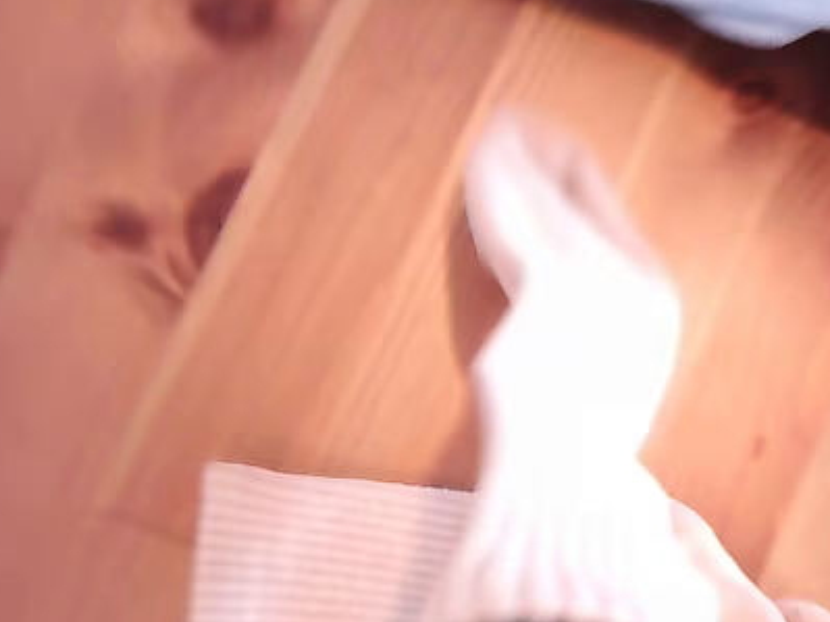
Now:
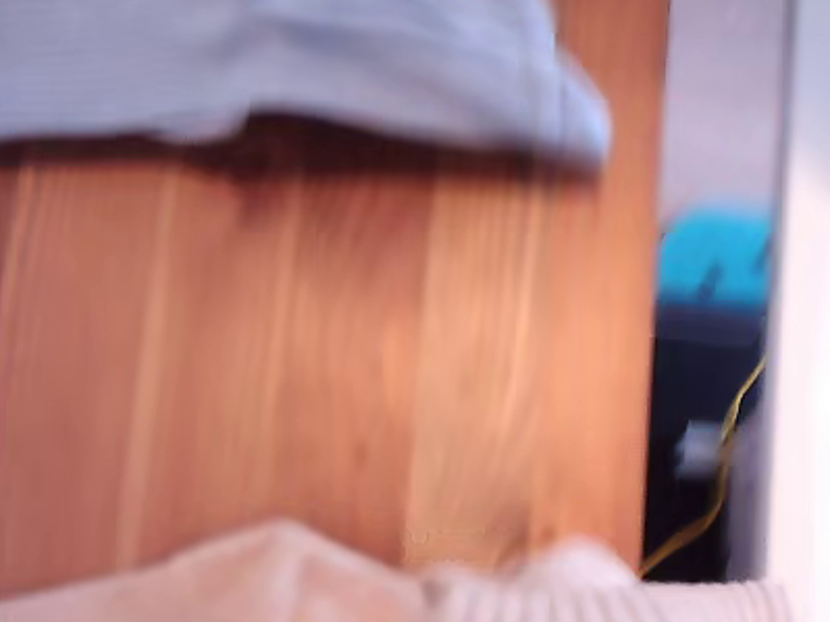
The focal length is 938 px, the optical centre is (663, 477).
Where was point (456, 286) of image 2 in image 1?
out of view
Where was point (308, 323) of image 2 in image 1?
[757, 282]
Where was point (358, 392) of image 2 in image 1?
[780, 377]
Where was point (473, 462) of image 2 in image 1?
out of view
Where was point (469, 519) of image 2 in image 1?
out of view
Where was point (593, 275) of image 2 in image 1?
out of view
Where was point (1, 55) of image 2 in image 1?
out of view
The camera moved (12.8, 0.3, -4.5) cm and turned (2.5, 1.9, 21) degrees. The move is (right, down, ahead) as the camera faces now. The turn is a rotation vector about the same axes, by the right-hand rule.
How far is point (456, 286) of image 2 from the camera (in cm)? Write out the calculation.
Same point in image 1: out of view, so can't triangulate
Depth ≈ 36.0 cm
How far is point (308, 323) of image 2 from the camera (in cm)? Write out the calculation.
Same point in image 1: (757, 282)
Lens distortion: small
Without the rotation = (757, 282) rotated by (-2.5, -1.9, -21) degrees = (658, 309)
Disparity in x = 658 - 308 = 350 px
Pixels from centre = 658 - 663 = -5 px
Depth = (focal length * move right - pixels from centre * move ahead) / disparity = (938 * 12.8 - (-5) * (-4.5)) / 350 = (12006.4 - 22.5) / 350 = 11983.9 / 350 = 34.2 cm
